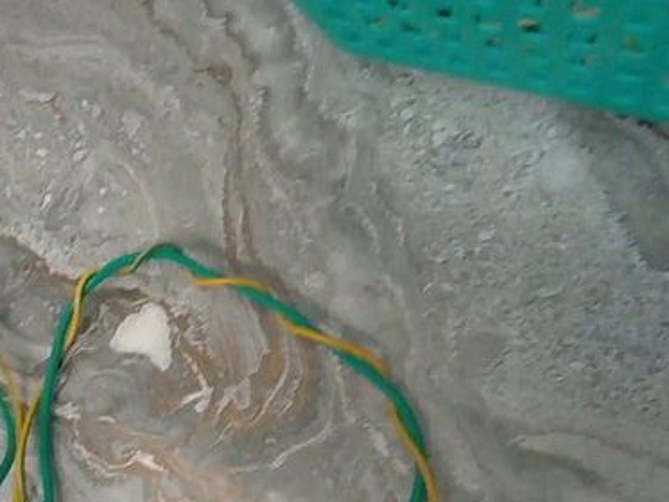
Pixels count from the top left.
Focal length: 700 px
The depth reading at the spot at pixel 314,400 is 7.3 inches.
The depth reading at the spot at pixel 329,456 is 7.1 inches.
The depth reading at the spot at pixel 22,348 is 8.4 inches.
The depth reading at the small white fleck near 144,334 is 8.1 inches.
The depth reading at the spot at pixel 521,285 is 7.3 inches.
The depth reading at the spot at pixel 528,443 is 6.7 inches.
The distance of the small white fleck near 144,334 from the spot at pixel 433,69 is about 4.5 inches.
